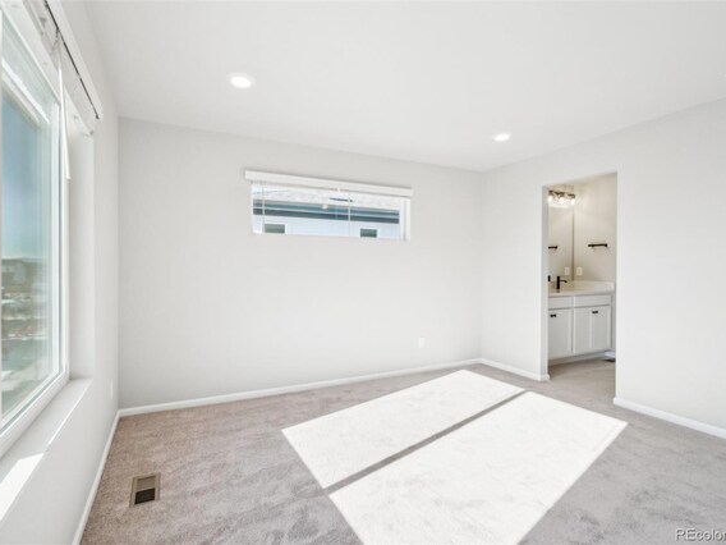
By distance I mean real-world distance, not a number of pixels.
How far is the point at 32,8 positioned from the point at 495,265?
4565 millimetres

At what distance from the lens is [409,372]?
4341 millimetres

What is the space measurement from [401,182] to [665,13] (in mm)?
2648

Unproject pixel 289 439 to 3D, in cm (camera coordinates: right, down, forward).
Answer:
(-53, 119, 266)

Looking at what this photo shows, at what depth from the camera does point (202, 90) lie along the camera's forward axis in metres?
2.60

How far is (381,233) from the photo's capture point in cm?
429

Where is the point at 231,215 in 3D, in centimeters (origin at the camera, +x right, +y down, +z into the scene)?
(-122, -53, 341)

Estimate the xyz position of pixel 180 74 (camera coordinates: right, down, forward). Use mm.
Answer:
(-1196, -1292, 2402)

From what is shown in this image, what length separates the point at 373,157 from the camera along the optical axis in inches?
163

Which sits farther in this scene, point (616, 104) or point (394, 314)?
point (394, 314)

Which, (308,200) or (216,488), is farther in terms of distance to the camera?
(308,200)

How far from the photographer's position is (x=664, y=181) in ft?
10.4

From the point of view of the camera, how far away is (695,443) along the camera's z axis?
275 centimetres

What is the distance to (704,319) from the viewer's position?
2.94 meters

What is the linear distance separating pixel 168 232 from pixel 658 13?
351cm

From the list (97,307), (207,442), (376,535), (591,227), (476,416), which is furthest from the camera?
(591,227)

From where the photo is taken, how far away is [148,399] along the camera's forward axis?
3.11 meters

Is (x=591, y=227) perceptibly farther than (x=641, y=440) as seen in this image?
Yes

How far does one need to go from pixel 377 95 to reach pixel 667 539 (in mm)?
2986

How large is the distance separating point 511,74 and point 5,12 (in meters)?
2.53

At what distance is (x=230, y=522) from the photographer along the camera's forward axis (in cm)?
180

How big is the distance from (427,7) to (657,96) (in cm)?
205

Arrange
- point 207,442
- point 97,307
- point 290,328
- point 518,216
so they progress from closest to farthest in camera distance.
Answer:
point 97,307 → point 207,442 → point 290,328 → point 518,216
